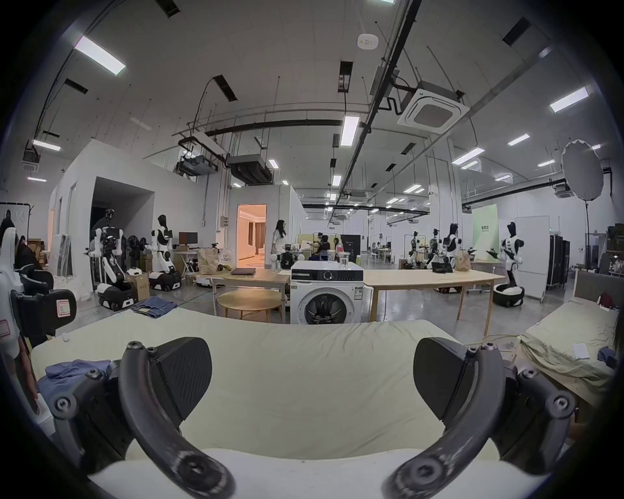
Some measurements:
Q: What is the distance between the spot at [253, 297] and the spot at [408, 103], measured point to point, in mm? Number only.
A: 3590
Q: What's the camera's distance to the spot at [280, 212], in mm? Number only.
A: 6380
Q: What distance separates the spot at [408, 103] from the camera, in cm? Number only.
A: 206.0
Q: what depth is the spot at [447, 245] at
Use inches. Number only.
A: 135.5
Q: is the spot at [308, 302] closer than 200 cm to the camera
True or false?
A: true
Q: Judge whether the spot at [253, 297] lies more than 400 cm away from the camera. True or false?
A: false
